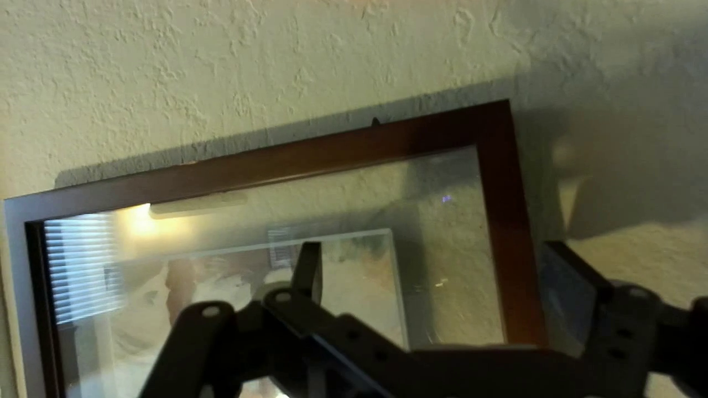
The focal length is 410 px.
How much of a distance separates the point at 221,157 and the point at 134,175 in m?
0.054

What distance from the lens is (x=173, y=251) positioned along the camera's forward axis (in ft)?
0.761

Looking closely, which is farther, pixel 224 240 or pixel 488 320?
pixel 224 240

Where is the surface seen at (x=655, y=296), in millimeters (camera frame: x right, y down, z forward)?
(85, 27, 115)

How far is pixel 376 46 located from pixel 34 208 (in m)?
0.221

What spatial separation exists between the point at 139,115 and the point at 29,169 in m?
0.102

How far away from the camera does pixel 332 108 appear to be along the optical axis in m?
0.215

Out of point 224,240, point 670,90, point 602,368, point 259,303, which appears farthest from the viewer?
point 224,240

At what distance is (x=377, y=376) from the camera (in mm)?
79

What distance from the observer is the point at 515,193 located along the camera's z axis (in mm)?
166

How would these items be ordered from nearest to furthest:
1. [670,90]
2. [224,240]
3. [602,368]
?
[602,368]
[670,90]
[224,240]

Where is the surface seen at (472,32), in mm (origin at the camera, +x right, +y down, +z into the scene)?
(55, -81, 194)

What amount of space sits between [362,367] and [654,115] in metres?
0.170

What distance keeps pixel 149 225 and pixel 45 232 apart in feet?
0.227

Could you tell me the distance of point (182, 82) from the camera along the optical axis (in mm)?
243

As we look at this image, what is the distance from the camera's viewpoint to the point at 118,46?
0.257 metres

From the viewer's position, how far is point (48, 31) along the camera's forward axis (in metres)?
0.274

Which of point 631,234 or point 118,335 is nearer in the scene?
point 631,234

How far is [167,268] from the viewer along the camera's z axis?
0.229m

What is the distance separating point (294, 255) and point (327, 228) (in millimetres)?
22

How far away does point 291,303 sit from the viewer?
0.368ft

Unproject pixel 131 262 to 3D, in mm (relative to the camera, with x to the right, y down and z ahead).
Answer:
(-131, 36, 237)

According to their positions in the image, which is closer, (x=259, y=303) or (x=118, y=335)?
(x=259, y=303)
